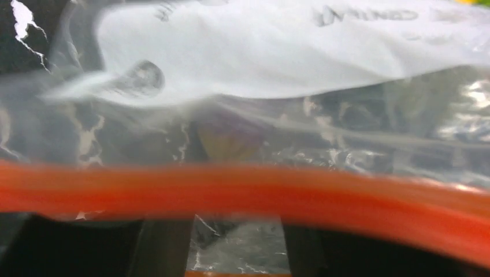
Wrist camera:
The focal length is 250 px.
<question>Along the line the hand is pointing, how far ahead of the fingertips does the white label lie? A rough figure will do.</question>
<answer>around 115 mm</answer>
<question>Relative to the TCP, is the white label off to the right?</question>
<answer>yep</answer>
